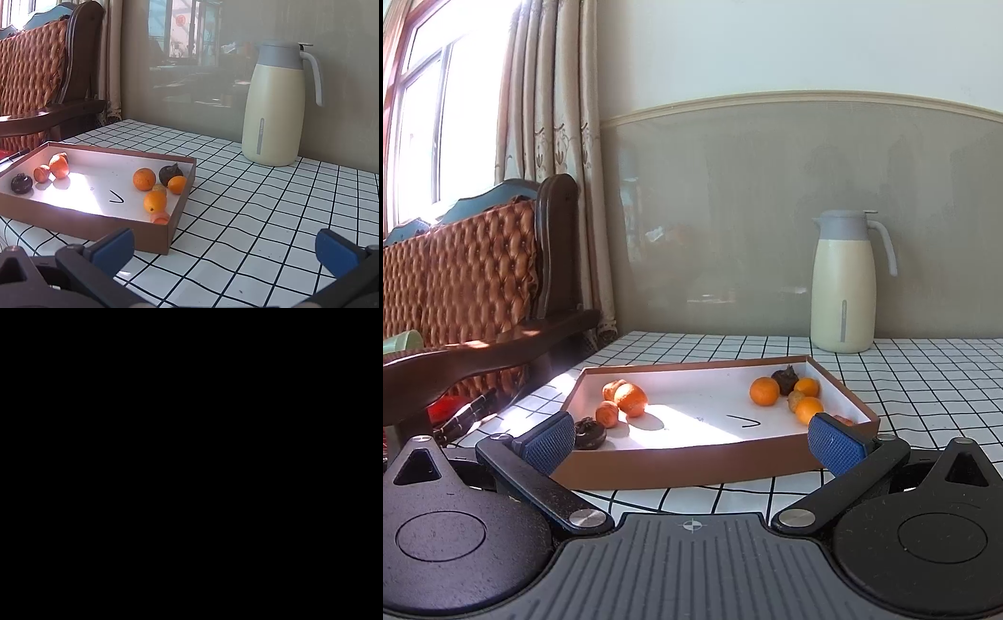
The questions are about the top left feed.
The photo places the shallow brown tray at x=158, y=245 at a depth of 0.32m.
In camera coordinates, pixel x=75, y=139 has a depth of 0.71m.
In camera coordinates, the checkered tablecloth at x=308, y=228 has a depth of 0.38m.
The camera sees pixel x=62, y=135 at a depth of 0.80m.
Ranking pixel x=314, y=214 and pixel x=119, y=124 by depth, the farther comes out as pixel x=119, y=124.
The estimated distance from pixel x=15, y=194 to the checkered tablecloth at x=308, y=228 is 0.49m.
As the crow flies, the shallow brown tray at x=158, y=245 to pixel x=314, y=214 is 0.26m.
